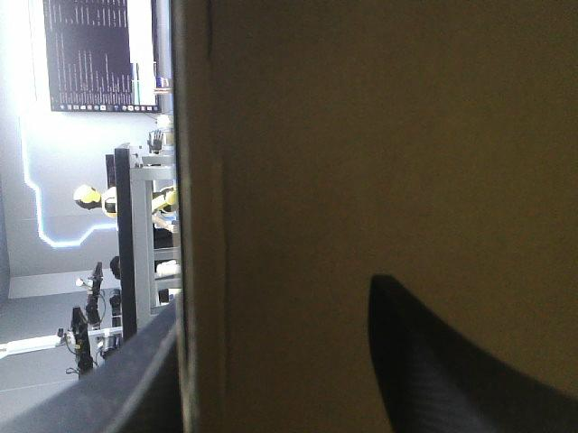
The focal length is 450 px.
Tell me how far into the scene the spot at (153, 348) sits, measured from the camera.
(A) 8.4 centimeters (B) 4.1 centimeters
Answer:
A
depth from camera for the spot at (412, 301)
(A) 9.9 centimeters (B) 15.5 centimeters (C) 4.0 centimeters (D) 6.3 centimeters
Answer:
A
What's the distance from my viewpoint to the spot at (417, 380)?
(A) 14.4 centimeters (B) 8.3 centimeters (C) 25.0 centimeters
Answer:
B
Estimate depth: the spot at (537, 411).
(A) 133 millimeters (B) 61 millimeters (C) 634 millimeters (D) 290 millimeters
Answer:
B
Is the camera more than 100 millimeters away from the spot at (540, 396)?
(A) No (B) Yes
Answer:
A
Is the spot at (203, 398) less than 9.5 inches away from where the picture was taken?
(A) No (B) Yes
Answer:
B
